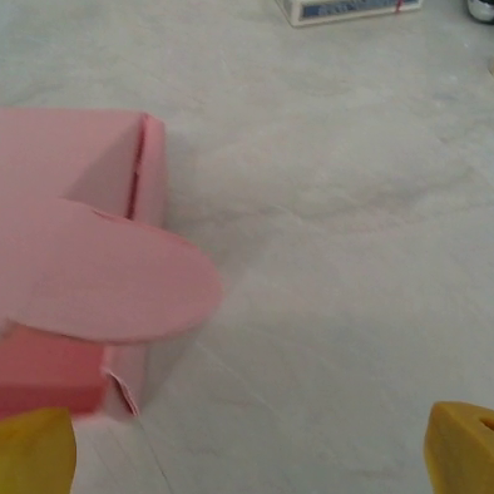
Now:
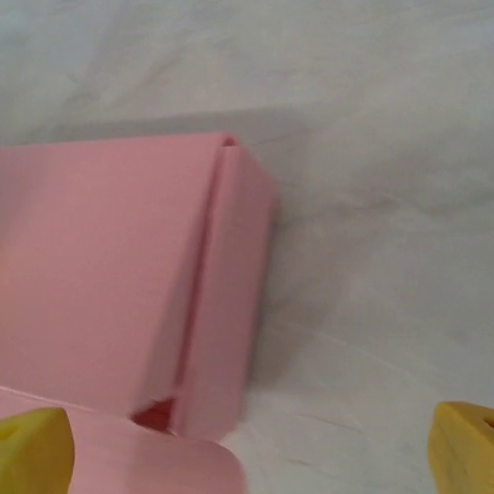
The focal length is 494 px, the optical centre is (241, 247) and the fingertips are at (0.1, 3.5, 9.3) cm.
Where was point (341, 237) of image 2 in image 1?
[232, 236]
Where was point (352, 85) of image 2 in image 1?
[233, 124]
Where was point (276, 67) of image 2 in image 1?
[163, 103]
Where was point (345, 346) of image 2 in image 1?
[244, 329]
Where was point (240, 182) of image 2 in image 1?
[162, 152]
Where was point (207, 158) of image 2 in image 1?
[131, 126]
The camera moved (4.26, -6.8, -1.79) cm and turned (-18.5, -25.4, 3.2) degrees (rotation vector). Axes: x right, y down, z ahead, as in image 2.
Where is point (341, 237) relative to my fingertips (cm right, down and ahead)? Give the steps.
Match in image 1: (232, 236)
Lens distortion: small
Corrected for the turn = (232, 236) rotated by (18.5, 25.4, -3.2) degrees = (468, 50)
Shift in y = 50 − 237 = -187 px
Pixels from centre = 50 − 247 = -197 px
Depth = (focal length × move down − pixels from centre × move ahead) ÷ shift = (494 × (-6.8) − (-197) × (-1.79)) ÷ (-187) = (-3359.2 − 352.63) ÷ (-187) = -3711.83 ÷ (-187) = 19.8 cm
Right of the camera = (x − centre x) × depth ÷ focal length = (341 − 241) × 19.8 ÷ 494 = 4.0 cm
Down from the camera = (y − centre y) × depth ÷ focal length = (237 − 247) × 19.8 ÷ 494 = -0.4 cm
Offset = (right, down, depth) − fingertips = (4.0, -0.4, 19.8) − (0.1, 3.5, 9.3) = (3.9, -3.9, 10.5) cm
Would the fingertips close on that exact spot? no
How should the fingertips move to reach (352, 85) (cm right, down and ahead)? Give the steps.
Match in image 1: (233, 124)
Lens distortion: small
Corrected for the turn = (233, 124) rotated by (18.5, 25.4, -3.2) degrees = (472, -101)
Shift in y = -101 − 85 = -186 px
Pixels from centre = -101 − 247 = -348 px
Depth = (focal length × move down − pixels from centre × move ahead) ÷ shift = (494 × (-6.8) − (-348) × (-1.79)) ÷ (-186) = (-3359.2 − 622.92) ÷ (-186) = -3982.12 ÷ (-186) = 21.4 cm
Right of the camera = (x − centre x) × depth ÷ focal length = (352 − 241) × 21.4 ÷ 494 = 4.8 cm
Down from the camera = (y − centre y) × depth ÷ focal length = (85 − 247) × 21.4 ÷ 494 = -7.0 cm
Offset = (right, down, depth) − fingertips = (4.8, -7.0, 21.4) − (0.1, 3.5, 9.3) = (4.7, -10.5, 12.1) cm
Would the fingertips close on that exact spot? no
